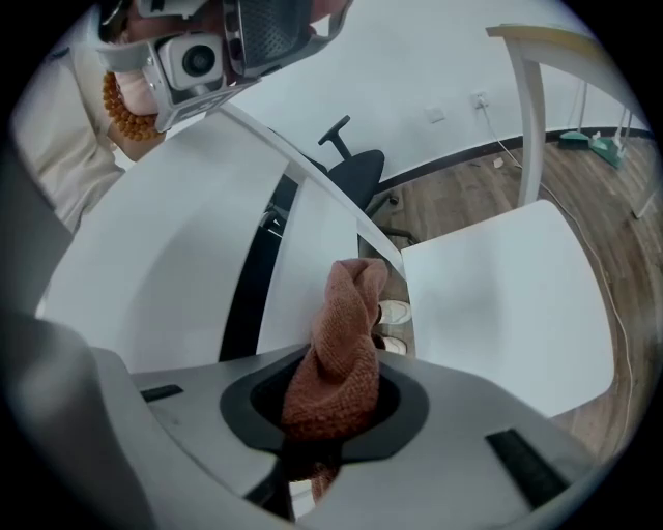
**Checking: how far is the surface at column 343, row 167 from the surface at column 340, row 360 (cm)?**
92.1 cm.

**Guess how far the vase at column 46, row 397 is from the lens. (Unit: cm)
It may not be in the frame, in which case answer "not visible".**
not visible

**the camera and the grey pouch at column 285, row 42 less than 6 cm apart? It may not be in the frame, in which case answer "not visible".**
not visible

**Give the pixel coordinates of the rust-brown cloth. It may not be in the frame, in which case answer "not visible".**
column 347, row 321

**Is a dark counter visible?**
No.

